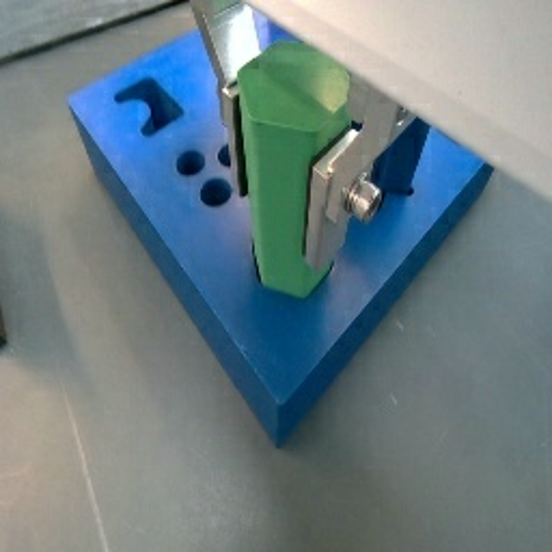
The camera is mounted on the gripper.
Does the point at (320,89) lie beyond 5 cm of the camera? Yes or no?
yes

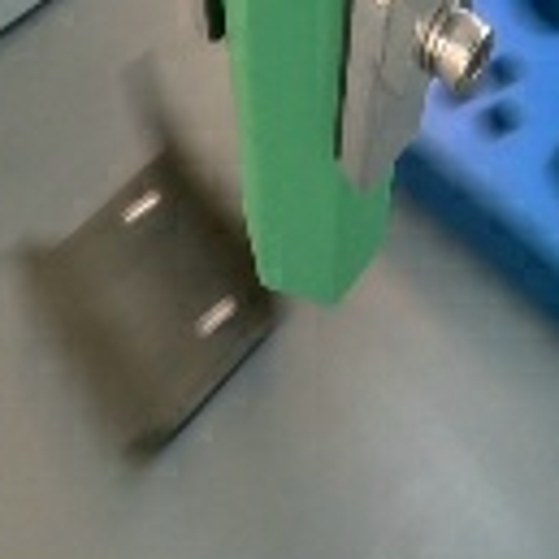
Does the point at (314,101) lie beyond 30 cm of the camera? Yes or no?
no

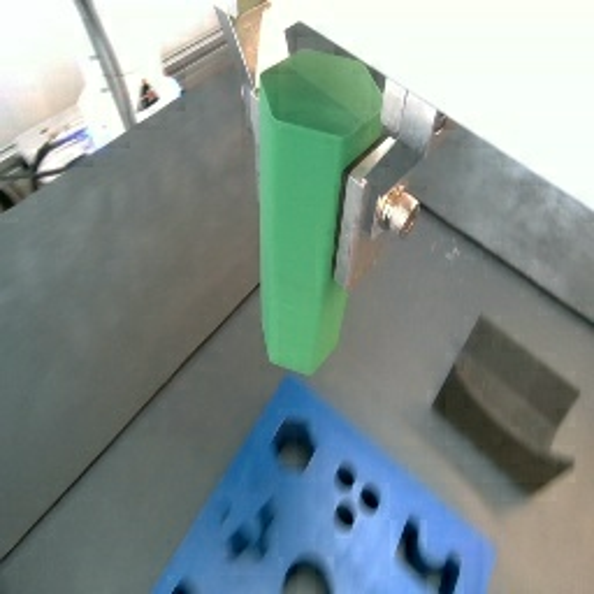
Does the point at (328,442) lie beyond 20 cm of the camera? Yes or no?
yes

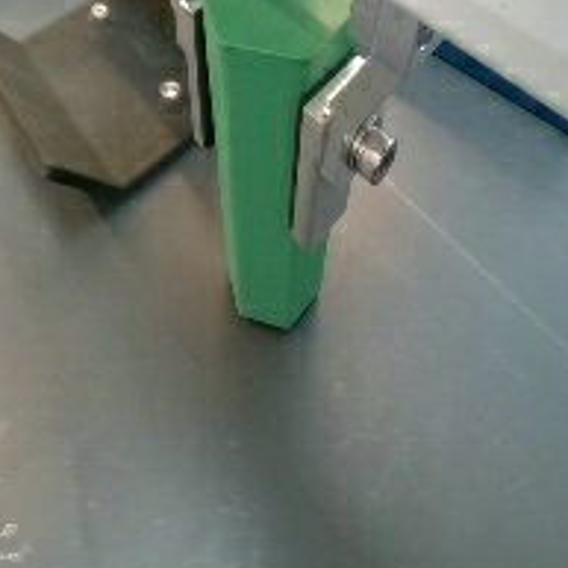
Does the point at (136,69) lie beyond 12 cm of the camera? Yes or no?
yes

